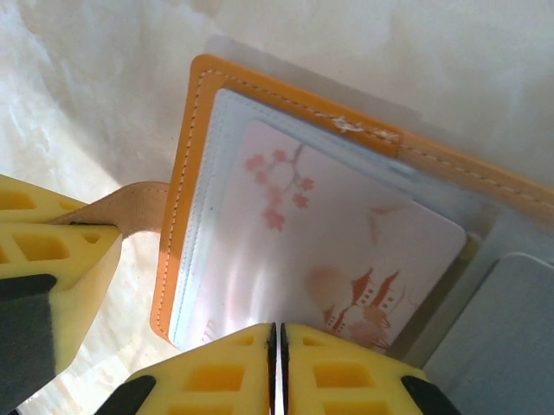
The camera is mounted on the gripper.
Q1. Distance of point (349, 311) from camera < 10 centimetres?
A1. Yes.

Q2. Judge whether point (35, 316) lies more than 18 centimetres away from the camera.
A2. No.

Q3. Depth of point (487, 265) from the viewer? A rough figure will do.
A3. Estimated at 7 centimetres.

